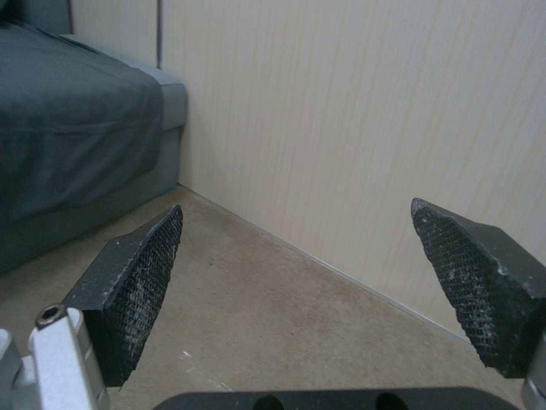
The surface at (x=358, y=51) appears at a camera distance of 0.620 metres.
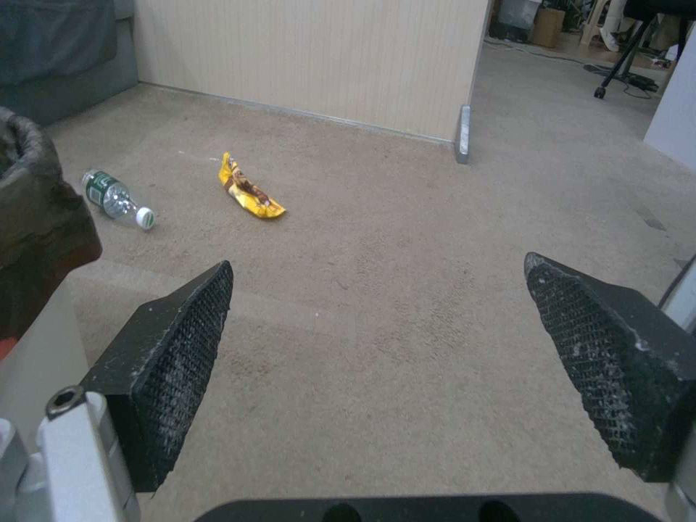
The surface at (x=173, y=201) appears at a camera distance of 0.838 metres.
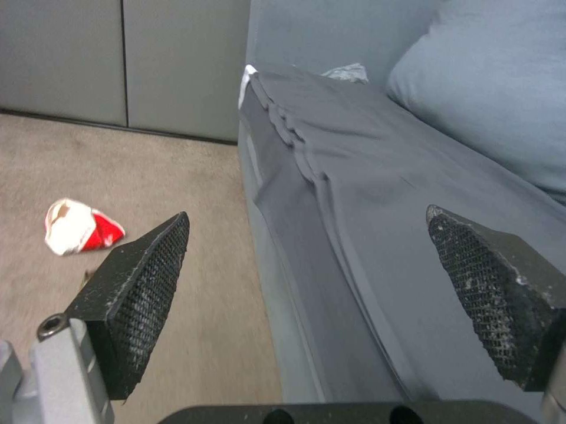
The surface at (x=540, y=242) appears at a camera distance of 0.345 metres.
